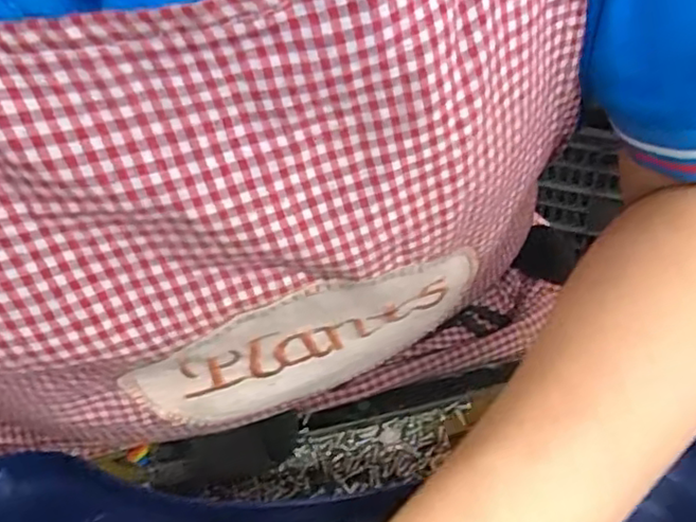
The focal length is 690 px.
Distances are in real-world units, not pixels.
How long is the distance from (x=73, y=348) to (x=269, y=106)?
88 millimetres

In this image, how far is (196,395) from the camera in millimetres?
266

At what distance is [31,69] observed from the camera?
0.530 feet

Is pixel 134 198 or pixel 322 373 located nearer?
pixel 134 198

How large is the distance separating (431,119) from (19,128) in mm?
95

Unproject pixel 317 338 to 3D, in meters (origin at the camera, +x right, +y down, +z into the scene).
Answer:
(-0.011, 0.028, 0.255)

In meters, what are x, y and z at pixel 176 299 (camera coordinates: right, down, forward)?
(-0.048, 0.011, 0.205)

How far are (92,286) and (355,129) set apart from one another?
82mm

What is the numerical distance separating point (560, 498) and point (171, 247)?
0.129 meters

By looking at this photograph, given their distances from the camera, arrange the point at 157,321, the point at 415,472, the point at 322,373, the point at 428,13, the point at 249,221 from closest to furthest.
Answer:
the point at 428,13
the point at 249,221
the point at 157,321
the point at 322,373
the point at 415,472

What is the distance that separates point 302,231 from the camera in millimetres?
192

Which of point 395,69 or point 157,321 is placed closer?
point 395,69

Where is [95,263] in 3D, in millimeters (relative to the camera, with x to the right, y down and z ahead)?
(-66, 1, 195)

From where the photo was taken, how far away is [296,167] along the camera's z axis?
0.185 metres

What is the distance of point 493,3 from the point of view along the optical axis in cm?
17.6

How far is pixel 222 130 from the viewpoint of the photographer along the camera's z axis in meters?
0.178

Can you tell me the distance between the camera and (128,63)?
162 millimetres

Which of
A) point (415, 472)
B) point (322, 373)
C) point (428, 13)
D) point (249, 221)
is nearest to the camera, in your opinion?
point (428, 13)

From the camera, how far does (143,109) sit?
17.2 cm

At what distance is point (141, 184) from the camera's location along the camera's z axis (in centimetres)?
17.6

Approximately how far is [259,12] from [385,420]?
0.740ft

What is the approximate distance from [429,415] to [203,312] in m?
0.162

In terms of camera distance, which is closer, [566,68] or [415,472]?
[566,68]
